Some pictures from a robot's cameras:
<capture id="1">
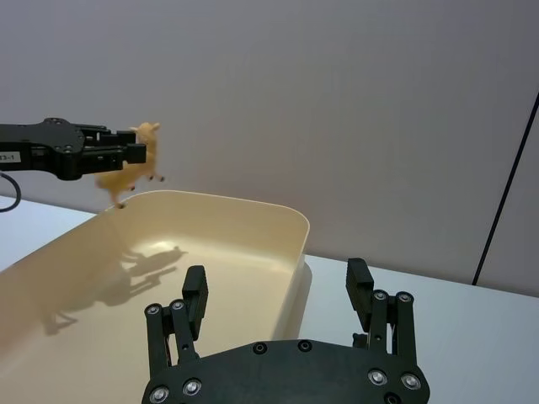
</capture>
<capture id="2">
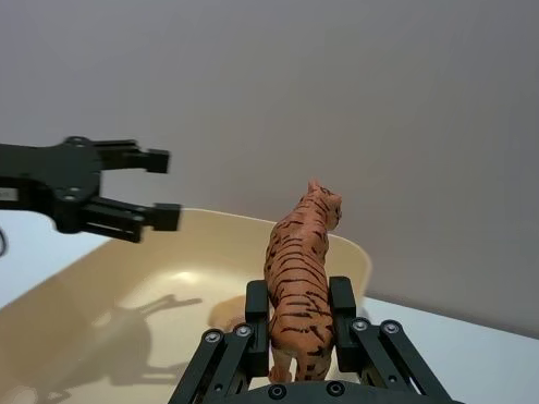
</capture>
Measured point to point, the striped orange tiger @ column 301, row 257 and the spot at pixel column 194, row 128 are 33.9 cm apart.
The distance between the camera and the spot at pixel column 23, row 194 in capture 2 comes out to 27.7 cm.
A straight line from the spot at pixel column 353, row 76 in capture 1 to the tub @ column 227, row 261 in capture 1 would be 27.5 cm long.
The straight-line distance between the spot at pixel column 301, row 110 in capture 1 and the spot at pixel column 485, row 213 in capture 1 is 24.0 cm.
